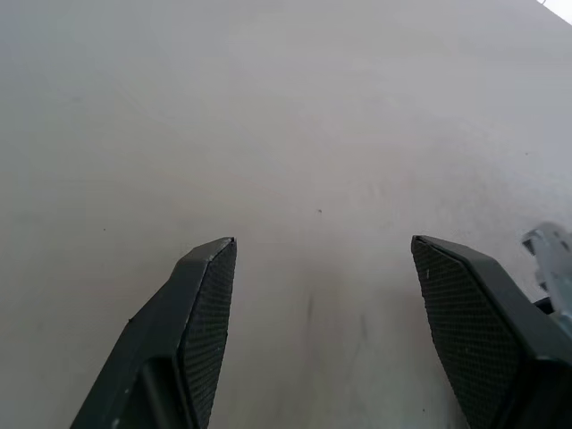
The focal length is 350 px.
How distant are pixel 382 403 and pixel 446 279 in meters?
0.048

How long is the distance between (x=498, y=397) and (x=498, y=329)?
12 mm

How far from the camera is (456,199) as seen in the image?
0.173m

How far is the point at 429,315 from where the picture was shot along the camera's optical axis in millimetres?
92

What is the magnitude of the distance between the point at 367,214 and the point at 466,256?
84 mm

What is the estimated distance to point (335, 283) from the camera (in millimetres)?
133

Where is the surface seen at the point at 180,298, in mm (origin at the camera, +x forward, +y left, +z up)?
(66, 20, -16)

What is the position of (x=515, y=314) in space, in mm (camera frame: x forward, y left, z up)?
(61, -40, -17)

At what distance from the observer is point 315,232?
151 millimetres

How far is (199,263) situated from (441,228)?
123 millimetres

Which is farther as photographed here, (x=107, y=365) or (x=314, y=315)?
(x=314, y=315)

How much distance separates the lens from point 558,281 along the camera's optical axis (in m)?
0.102

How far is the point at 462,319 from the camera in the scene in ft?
0.238

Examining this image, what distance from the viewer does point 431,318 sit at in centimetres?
9.1

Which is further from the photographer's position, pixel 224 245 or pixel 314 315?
pixel 314 315

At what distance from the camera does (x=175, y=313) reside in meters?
0.064

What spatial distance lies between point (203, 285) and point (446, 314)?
5.5 centimetres

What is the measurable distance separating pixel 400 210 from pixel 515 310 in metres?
0.106

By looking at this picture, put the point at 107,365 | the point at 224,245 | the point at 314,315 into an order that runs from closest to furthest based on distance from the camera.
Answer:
the point at 107,365 < the point at 224,245 < the point at 314,315

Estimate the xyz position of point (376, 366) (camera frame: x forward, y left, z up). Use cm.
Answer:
(11.2, -2.9, -4.8)

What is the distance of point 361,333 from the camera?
11.9 cm

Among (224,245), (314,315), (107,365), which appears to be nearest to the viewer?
(107,365)
